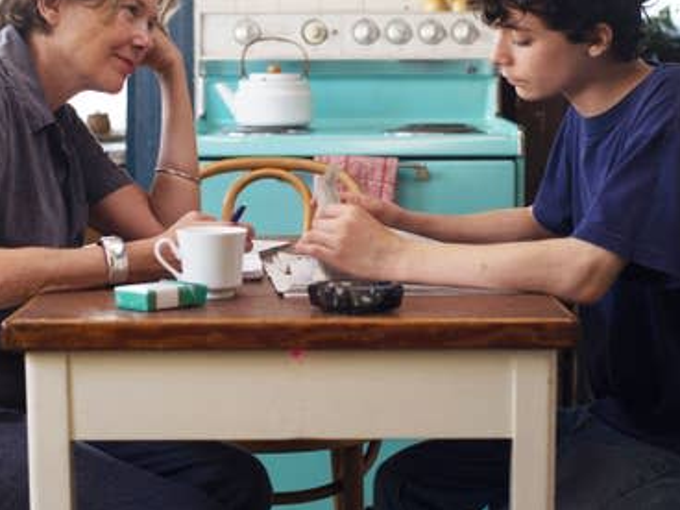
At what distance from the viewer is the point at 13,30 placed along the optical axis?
2.37m

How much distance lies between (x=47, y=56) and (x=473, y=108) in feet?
8.02

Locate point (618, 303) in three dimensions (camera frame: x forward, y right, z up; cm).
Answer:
(220, 36, -6)

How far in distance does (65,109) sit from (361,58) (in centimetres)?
214

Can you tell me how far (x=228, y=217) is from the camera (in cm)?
253

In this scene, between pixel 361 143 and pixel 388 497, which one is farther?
pixel 361 143

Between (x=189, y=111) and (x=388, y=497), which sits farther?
(x=189, y=111)

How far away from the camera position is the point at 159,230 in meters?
2.68

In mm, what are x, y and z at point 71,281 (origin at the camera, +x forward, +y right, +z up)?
(2065, -329, -33)

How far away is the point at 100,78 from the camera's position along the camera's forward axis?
241 cm

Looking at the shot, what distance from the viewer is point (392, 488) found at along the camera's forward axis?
7.90 feet

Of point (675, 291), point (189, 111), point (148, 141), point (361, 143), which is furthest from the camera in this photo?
point (148, 141)

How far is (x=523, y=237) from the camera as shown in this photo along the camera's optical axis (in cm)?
261

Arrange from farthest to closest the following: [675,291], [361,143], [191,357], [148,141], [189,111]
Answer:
[148,141] > [361,143] > [189,111] > [675,291] > [191,357]

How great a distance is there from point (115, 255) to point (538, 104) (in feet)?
8.81

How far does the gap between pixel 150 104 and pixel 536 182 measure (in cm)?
108

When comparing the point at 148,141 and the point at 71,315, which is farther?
the point at 148,141

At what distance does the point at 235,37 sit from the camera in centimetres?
461

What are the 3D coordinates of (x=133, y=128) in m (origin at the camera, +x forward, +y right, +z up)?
(4.71, -0.57, 0.35)

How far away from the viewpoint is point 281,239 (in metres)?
2.83

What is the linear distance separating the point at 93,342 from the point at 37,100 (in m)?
0.59

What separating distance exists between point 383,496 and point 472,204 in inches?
65.5

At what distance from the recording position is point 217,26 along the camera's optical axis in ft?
15.1
